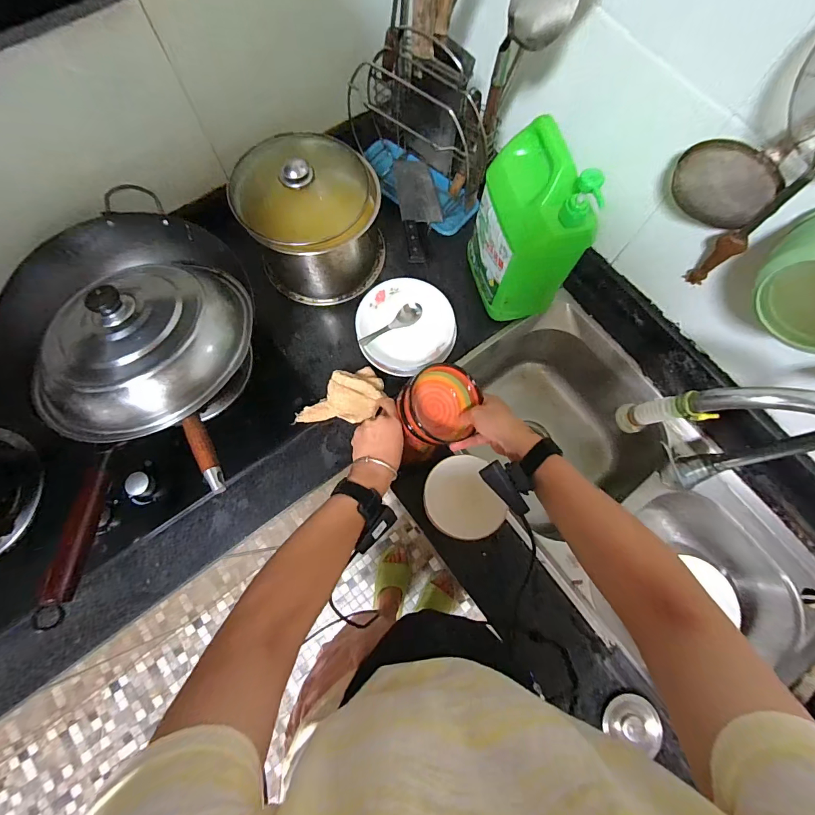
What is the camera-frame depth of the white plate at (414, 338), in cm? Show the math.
Opposite edges: (355, 327), (457, 327)
True span across the line of sight ≈ 18.7 cm
Span in pixels = 457 - 355 = 102 px
Focal length ≈ 400 px
Distance = focal length · true span / span in pixels = 400 · 18.7 / 102 = 73.3 cm
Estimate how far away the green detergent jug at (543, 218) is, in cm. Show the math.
Opposite edges: (552, 117), (500, 322)
True span across the line of sight ≈ 34.8 cm
Span in pixels = √((552 - 500)² + (322 - 117)²) = 211 px
Distance = focal length · true span / span in pixels = 400 · 34.8 / 211 = 66.0 cm
